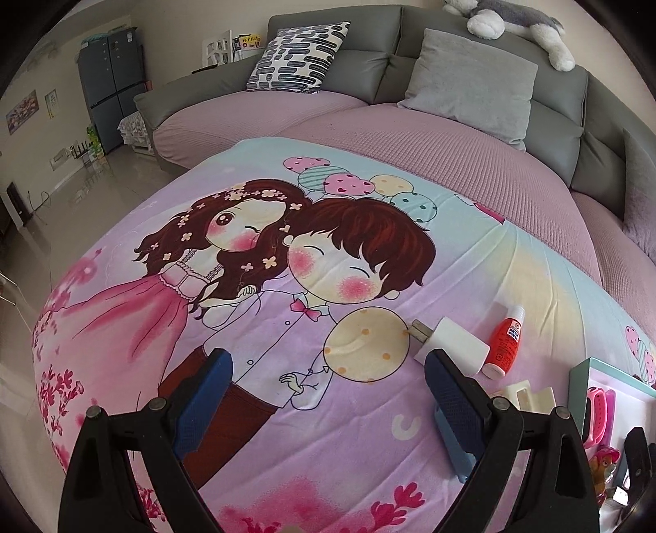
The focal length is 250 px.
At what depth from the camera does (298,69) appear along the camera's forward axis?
0.684 m

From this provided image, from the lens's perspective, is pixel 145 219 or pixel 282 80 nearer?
pixel 145 219

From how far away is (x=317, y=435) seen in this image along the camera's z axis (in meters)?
0.143

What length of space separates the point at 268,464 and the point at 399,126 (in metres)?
0.628

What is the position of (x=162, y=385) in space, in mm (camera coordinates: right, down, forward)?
(-128, 80, 154)

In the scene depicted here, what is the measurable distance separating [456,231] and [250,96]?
0.943 metres

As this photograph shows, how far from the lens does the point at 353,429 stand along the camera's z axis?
14.6cm

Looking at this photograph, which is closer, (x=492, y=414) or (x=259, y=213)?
(x=492, y=414)

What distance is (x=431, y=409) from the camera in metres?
0.152

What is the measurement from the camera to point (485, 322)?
18.7cm

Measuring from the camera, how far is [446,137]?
451 millimetres

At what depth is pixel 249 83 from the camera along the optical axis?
32.07 inches

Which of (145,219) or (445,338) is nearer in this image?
(445,338)

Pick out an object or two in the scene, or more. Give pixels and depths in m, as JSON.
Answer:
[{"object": "white charger", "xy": [451, 340], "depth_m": 0.144}, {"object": "glue bottle", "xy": [506, 342], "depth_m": 0.160}]

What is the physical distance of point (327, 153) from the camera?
36.7 cm

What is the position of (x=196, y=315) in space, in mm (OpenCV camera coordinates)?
(-112, 29, 194)

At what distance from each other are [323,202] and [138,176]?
7.367 feet

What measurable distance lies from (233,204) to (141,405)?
23.2 centimetres
